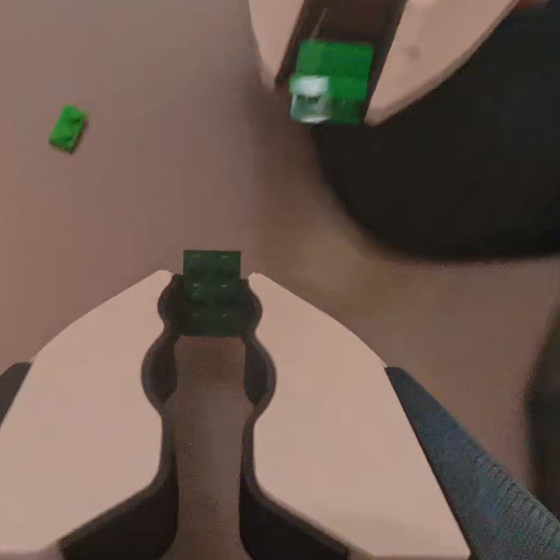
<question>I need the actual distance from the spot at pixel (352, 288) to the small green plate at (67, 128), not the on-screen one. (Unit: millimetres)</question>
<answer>Approx. 123mm</answer>
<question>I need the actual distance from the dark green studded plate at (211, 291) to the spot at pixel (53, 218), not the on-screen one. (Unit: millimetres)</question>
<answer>Approx. 64mm</answer>
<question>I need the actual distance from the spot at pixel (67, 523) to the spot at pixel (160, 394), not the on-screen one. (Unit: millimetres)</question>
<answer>Approx. 40mm</answer>
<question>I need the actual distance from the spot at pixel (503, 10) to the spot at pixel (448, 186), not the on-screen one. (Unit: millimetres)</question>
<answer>Approx. 119mm</answer>
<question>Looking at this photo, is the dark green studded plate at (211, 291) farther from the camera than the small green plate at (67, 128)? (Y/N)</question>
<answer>N</answer>
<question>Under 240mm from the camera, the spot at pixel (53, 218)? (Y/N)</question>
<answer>Y</answer>
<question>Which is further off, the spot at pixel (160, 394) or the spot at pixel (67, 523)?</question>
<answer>The spot at pixel (160, 394)</answer>
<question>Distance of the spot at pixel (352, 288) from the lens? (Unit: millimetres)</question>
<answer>Approx. 212mm</answer>
